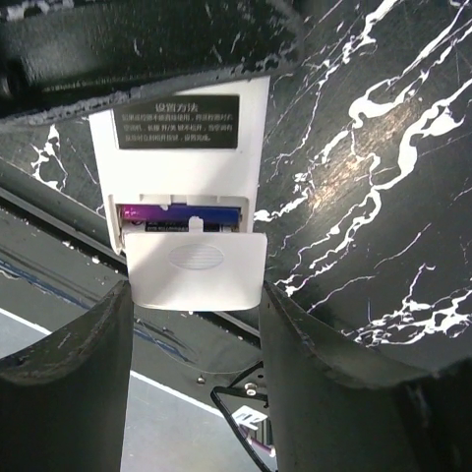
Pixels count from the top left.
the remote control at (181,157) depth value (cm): 12
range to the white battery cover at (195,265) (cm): 14
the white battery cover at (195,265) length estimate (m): 0.05
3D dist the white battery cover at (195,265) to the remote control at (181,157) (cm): 4
